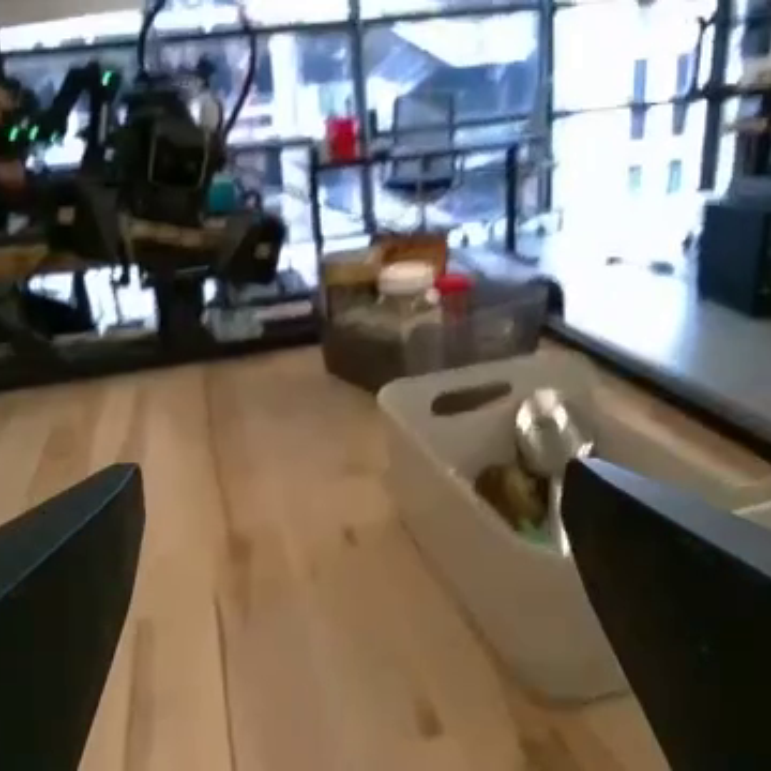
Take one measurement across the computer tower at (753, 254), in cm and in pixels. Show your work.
Real span: about 49.2 cm
Opposite edges: (744, 312), (763, 202)
Apparent span = sqrt((763 - 744)^2 + (312 - 202)^2) = 112 px
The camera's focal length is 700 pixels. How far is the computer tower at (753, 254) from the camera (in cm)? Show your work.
Depth = focal length * real span / apparent span = 700 * 49.2 / 112 = 307.5 cm
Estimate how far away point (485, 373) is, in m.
0.45
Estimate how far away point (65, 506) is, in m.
0.09
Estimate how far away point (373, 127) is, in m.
4.25
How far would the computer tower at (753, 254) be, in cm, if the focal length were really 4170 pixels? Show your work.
Depth = focal length * real span / apparent span = 4170 * 49.2 / 112 = 1831.8 cm
